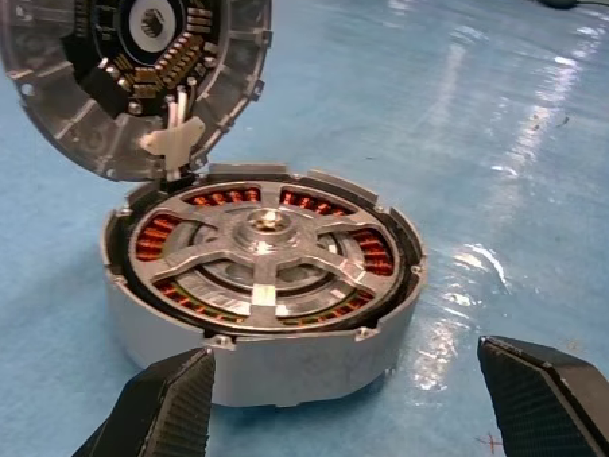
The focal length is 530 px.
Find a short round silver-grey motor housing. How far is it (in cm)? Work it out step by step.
Location: (267, 264)
Edge pixels: (108, 285), (422, 285)
Size in the image = 422 - 108 = 314 px
Actual size ~ 8.4 cm
Depth = focal length * actual size / size in the image = 530 * 8.4 / 314 = 14.2 cm
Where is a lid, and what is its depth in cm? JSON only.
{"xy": [132, 58], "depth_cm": 15.4}
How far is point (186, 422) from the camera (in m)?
0.088
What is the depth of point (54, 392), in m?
0.147
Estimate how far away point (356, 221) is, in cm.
17.2
